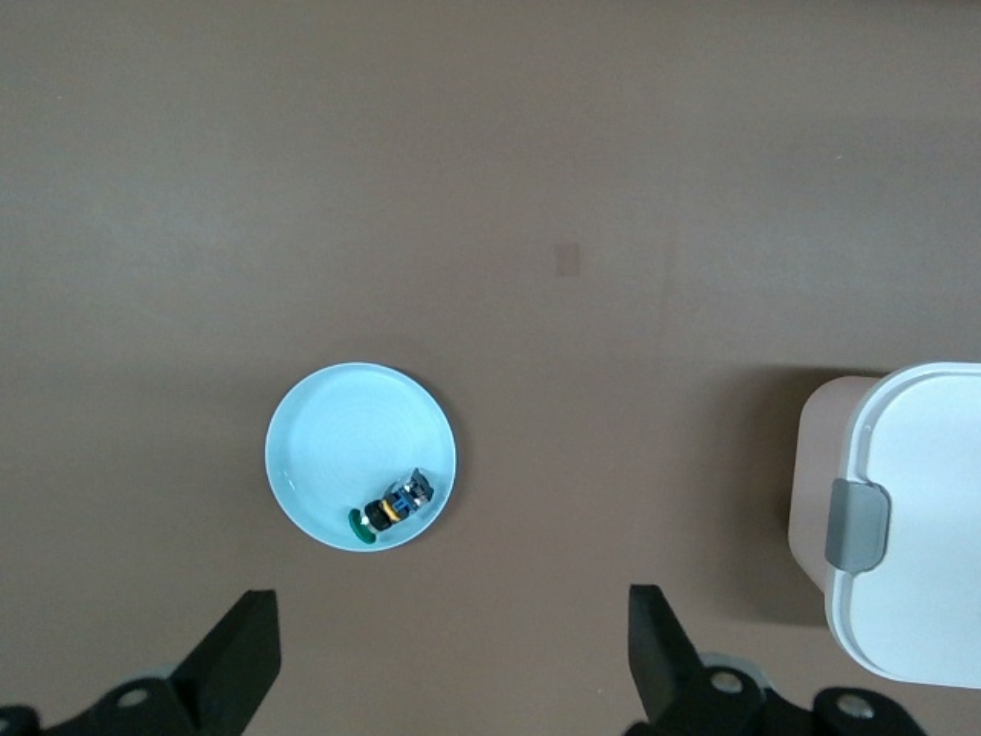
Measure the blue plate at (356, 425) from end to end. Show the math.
Actual size ~ 18.3 cm
Edge pixels: (265, 457), (454, 457)
Size in the image = 454 - 265 = 189 px
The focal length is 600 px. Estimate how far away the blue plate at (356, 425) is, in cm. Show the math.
Distance = focal length * actual size / size in the image = 600 * 18.3 / 189 = 58.1 cm
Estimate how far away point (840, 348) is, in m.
0.557
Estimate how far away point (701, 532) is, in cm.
58.2
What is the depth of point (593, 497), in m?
0.582
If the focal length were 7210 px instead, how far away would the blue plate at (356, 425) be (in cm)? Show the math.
Distance = focal length * actual size / size in the image = 7210 * 18.3 / 189 = 698.1 cm
